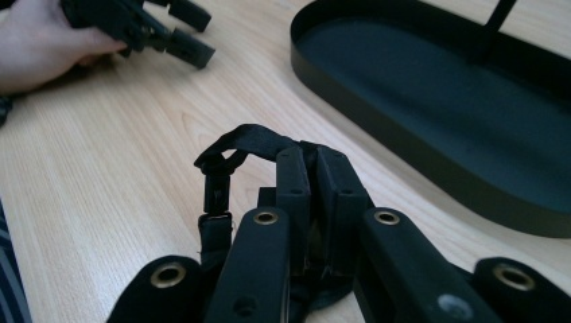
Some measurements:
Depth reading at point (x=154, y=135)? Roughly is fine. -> about 9 in
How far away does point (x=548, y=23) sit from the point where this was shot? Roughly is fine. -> about 13 in
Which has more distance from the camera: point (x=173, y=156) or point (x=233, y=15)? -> point (x=233, y=15)
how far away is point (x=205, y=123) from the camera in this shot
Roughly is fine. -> about 10 in
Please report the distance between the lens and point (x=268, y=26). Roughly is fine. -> about 13 in
